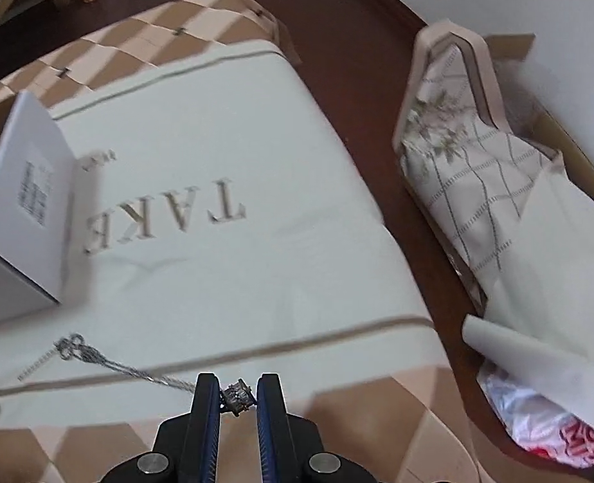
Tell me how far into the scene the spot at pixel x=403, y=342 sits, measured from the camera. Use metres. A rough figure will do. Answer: 0.17 m, roughly.
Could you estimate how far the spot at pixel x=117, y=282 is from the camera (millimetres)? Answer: Maybe 193 mm.
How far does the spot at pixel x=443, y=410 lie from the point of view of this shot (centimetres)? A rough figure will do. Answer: About 15 cm from the camera.
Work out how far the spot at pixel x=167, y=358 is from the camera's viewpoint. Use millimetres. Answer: Close to 171 mm.
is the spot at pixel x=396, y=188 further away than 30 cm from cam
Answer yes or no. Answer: Yes
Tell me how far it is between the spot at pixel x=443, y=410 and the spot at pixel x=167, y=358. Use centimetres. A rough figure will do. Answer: Estimated: 13 cm.
